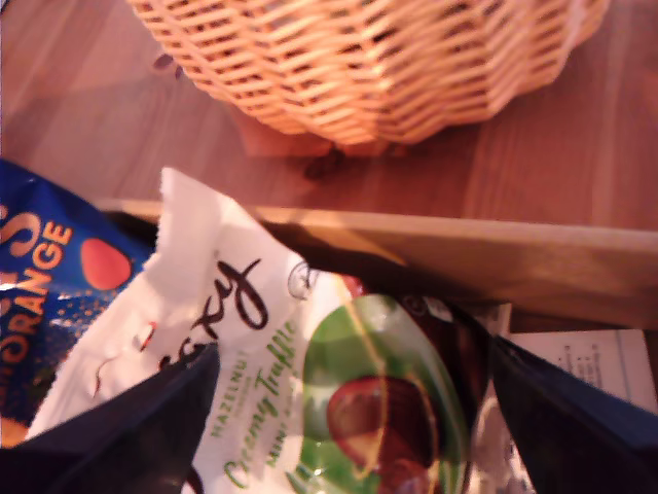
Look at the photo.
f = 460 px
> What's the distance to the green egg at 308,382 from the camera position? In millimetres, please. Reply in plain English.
Looks like 122 mm.
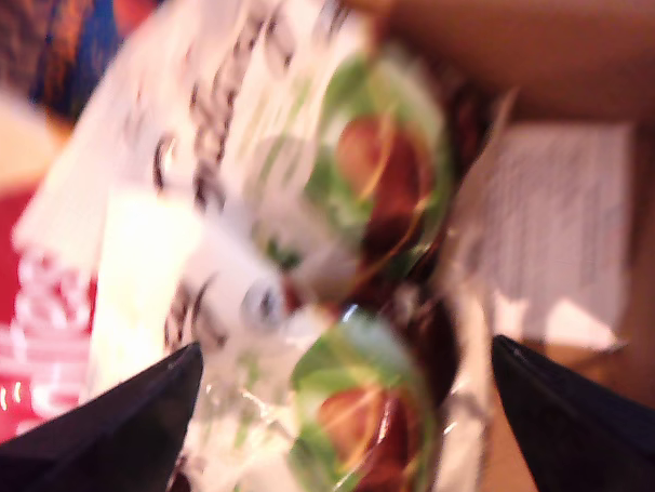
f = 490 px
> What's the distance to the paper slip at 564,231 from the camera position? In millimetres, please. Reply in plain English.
Looks like 177 mm.
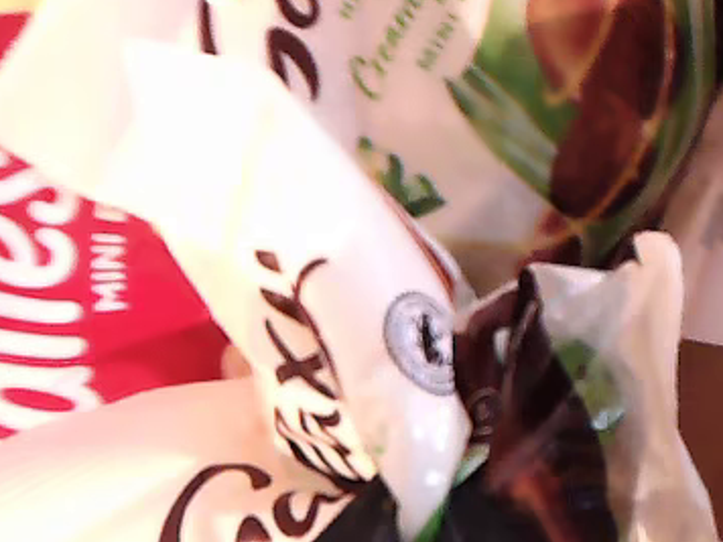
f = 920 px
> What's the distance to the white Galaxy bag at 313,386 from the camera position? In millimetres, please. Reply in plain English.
Looks like 126 mm.
